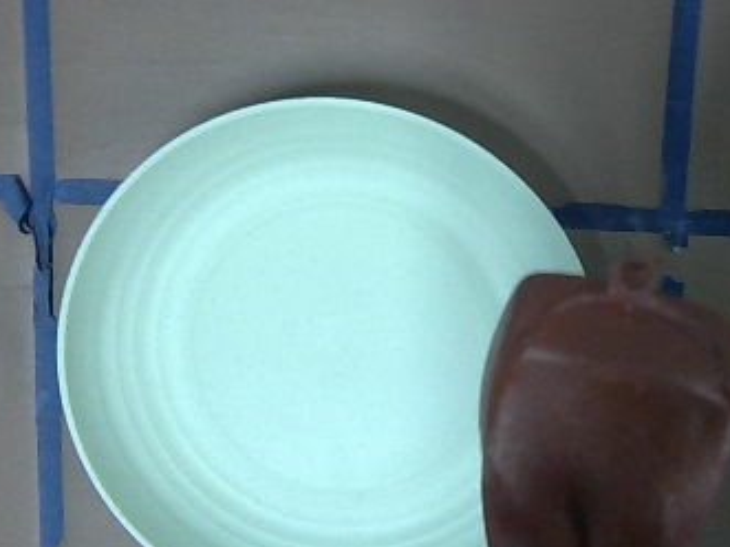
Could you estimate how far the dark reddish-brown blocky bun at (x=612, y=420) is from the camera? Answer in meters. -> It's about 0.148 meters away.
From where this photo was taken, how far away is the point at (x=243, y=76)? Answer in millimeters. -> 385 millimeters, roughly.
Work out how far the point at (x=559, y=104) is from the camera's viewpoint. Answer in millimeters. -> Maybe 368 millimeters.
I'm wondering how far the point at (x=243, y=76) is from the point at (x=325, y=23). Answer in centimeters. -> 3.7 centimeters
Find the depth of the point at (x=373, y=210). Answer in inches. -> Estimated at 15.0 inches.
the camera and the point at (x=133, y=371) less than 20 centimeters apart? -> no
